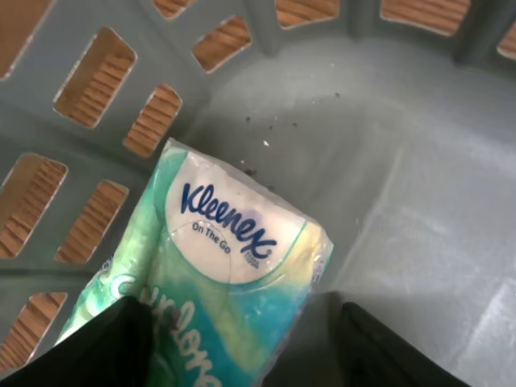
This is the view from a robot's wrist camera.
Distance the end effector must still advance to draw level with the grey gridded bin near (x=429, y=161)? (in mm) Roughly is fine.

23 millimetres

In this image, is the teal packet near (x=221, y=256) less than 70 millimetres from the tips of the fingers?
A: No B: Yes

B

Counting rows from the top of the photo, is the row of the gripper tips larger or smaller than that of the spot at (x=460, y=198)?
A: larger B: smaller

A

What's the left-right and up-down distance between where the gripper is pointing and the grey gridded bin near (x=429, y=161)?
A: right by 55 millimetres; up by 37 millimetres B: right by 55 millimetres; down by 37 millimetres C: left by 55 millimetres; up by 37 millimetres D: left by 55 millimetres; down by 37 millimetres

A

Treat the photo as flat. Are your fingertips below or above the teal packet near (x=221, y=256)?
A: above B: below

B

